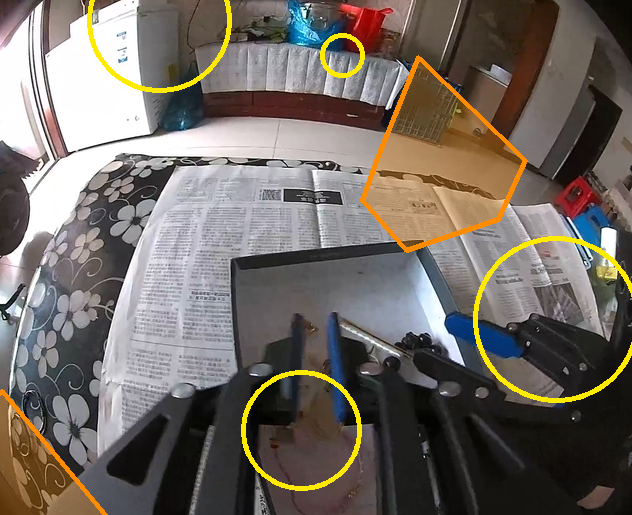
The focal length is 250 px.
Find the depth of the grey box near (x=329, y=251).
~8 inches

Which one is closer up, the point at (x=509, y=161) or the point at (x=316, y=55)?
the point at (x=316, y=55)

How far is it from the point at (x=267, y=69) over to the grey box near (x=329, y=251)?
~55 inches

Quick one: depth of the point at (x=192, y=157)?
~12 inches

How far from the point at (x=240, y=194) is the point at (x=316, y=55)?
~50 inches

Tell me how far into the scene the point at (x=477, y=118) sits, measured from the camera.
~84 inches

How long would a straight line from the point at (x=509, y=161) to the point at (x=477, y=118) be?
~26 inches

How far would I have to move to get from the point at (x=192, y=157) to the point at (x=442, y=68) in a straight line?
~77 inches

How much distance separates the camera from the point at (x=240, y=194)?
~11 inches

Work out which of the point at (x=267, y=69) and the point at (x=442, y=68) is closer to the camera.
the point at (x=267, y=69)

